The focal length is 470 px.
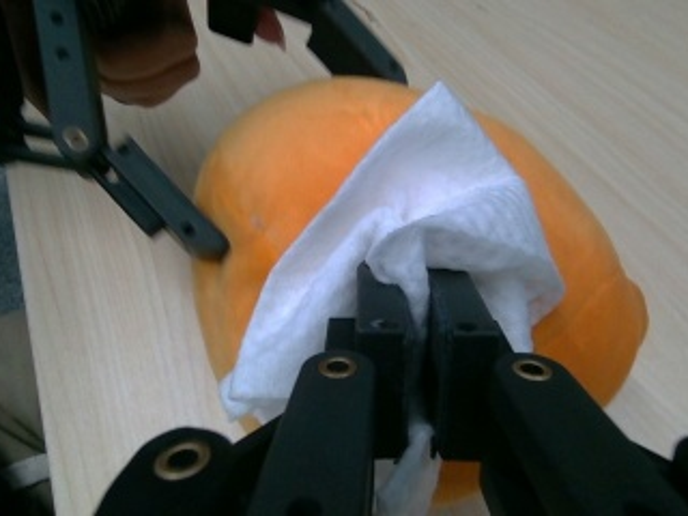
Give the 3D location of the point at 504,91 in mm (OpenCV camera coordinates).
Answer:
(103, -107, 296)

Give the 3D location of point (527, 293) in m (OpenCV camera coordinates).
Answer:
(0.040, 0.008, 0.099)

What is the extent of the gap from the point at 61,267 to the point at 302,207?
0.600 ft

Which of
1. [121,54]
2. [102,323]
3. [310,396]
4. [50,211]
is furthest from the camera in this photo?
[50,211]

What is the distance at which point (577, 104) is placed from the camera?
0.28 meters

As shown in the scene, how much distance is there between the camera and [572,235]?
0.12m

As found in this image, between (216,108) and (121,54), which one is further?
(216,108)

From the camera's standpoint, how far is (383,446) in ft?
0.25

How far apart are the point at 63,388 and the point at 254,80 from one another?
8.53 inches

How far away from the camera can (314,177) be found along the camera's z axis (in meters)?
0.11

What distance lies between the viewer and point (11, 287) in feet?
3.49

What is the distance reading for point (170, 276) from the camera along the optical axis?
227 millimetres

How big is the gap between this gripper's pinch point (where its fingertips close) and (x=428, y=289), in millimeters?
22

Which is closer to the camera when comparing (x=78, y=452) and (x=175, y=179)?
(x=78, y=452)

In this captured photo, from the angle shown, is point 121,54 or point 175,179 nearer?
point 121,54

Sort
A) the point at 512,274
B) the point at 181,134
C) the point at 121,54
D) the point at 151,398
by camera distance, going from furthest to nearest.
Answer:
1. the point at 181,134
2. the point at 151,398
3. the point at 121,54
4. the point at 512,274

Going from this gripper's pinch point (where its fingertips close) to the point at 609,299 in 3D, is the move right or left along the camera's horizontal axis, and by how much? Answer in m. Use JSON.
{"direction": "right", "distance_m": 0.054}

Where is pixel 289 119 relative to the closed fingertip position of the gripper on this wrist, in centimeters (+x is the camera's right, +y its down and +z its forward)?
(-2.7, -4.2, 0.8)

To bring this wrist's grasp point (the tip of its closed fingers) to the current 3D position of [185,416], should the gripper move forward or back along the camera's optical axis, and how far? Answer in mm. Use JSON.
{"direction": "forward", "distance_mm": 76}

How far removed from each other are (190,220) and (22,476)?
0.21 m

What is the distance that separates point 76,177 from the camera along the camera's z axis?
10.62 inches

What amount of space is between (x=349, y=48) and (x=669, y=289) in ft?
0.58

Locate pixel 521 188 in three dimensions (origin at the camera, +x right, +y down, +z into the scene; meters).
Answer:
(0.040, -0.016, 0.103)

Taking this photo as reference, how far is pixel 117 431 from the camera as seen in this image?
18.6cm

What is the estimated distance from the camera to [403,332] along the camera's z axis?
0.07 m

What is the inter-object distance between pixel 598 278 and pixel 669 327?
0.12 meters

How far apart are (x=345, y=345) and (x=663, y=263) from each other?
202mm
